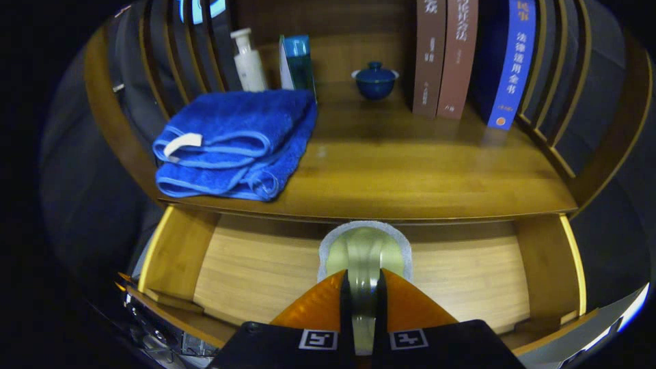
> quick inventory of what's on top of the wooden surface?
towel, pump bottle, teal container, small lidded pot, books
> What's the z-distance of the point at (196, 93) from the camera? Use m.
0.299 m
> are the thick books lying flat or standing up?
standing upright
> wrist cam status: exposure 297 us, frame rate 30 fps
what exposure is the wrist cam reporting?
297 us
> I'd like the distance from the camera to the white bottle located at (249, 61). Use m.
0.293 m
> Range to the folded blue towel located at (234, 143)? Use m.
0.212 m
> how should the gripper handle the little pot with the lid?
Grip it gently around the body and keep it level so the lid doesn't slide off.
